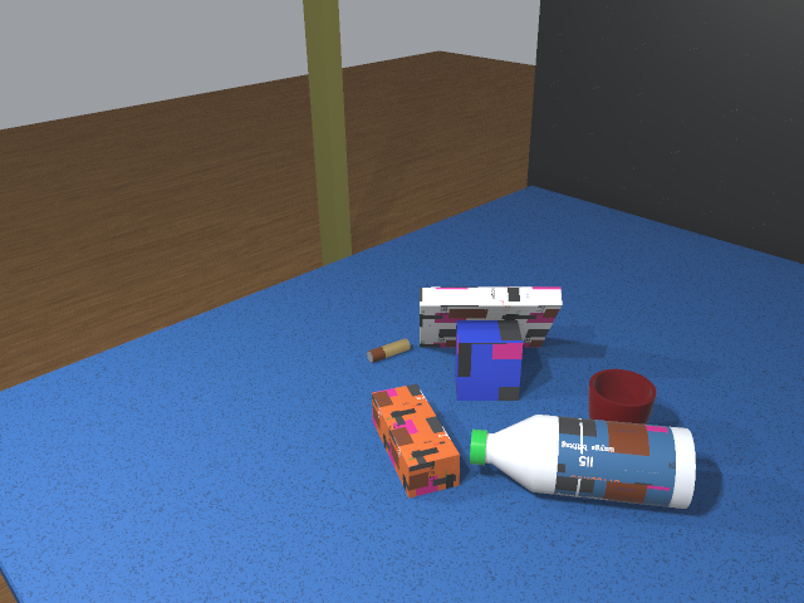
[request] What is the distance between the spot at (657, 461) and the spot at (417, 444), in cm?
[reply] ~19.9cm.
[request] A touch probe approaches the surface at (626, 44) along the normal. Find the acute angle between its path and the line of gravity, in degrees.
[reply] ~90°.
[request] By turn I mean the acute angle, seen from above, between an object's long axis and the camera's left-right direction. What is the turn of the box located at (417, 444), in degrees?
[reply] ~72°.
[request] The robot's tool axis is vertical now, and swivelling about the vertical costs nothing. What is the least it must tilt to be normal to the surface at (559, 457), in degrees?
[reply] ~53°.
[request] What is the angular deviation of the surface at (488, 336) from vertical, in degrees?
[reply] ~89°.
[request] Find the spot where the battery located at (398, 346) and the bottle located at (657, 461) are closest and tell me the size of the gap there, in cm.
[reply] ~19.3cm.
